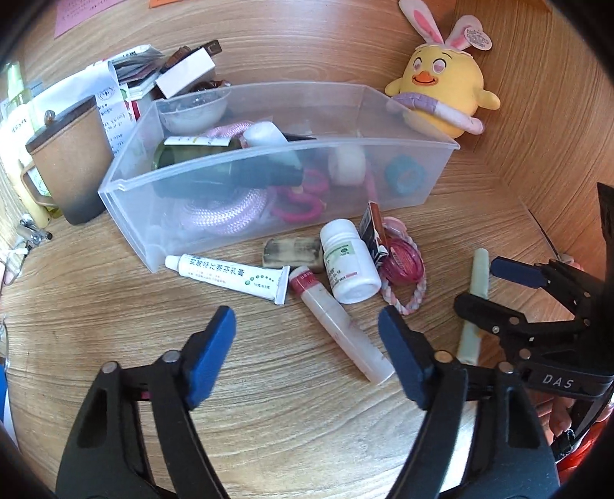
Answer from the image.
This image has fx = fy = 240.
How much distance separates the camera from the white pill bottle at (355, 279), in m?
0.125 metres.
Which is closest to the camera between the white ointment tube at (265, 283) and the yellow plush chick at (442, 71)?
The white ointment tube.
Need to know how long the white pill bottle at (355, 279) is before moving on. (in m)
0.054 metres.
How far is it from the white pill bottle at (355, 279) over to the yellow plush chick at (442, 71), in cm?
34.3 centimetres.
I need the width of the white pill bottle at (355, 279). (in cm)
2.7 centimetres.
